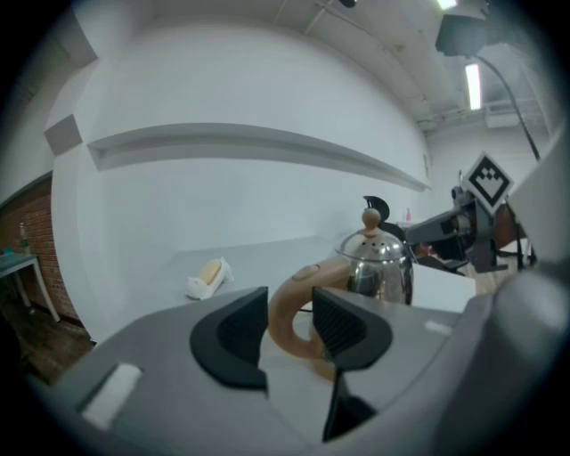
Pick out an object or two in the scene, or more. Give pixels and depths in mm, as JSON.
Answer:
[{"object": "tan ball knob", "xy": [371, 217], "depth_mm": 142}]

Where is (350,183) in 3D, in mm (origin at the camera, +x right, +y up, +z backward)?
(594, 391, -1145)

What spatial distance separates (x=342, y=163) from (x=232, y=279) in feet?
3.946

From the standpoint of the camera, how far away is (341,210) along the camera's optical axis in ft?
3.733

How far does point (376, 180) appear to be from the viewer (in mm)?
1315

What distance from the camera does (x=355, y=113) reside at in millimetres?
925

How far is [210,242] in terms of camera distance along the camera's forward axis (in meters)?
0.758

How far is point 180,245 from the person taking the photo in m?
0.683

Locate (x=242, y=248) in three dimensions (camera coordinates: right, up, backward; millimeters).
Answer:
(-266, -140, -786)

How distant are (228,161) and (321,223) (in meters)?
0.817

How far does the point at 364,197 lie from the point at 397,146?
1.283 metres

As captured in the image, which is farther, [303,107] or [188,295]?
[303,107]

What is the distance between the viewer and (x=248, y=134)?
0.716m

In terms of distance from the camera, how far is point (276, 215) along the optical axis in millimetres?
907

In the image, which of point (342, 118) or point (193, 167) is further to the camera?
point (342, 118)

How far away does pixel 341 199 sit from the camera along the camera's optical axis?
1121mm

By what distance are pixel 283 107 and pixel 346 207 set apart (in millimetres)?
940

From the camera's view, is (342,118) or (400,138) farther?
(400,138)
